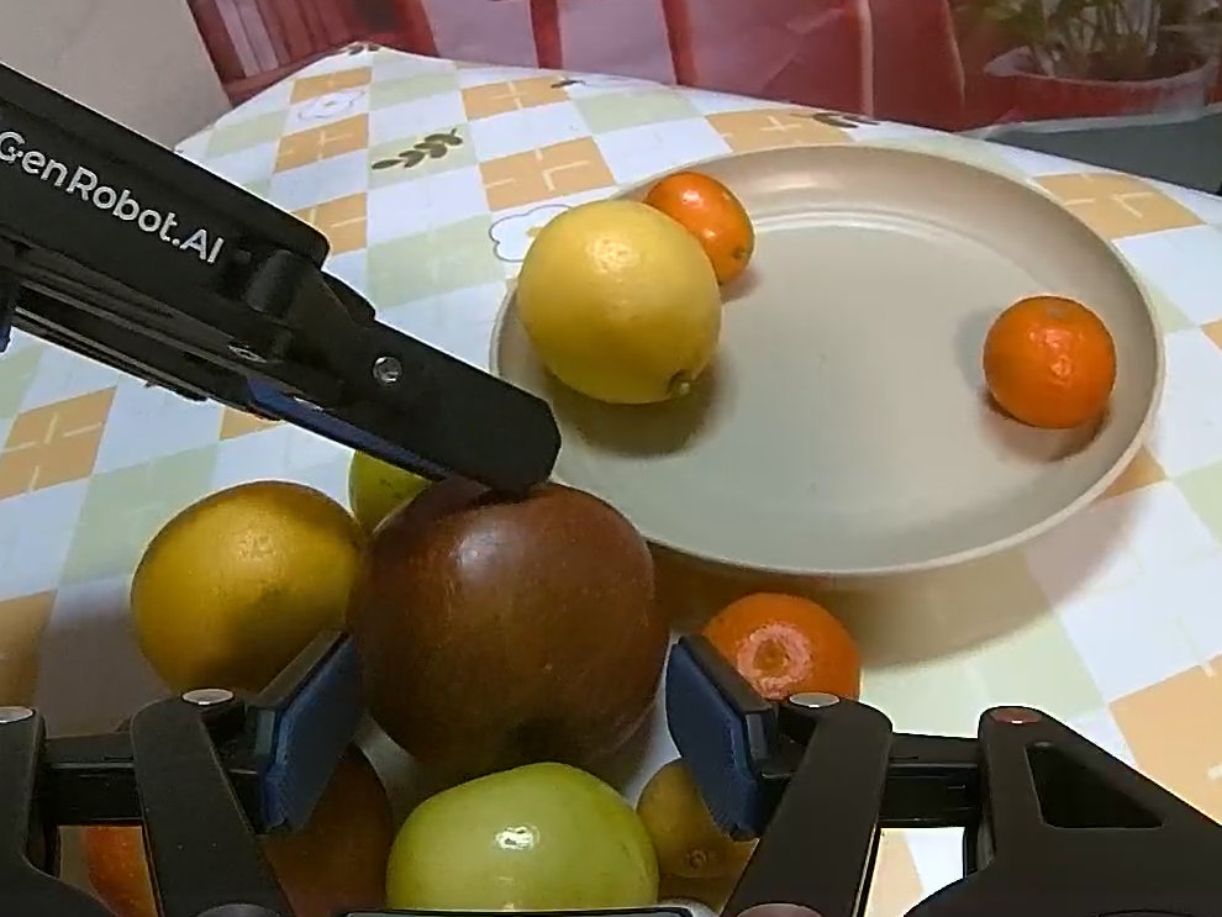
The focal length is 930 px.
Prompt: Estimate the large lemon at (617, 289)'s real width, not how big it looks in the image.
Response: 5.6cm

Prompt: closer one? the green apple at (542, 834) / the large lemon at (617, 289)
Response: The green apple

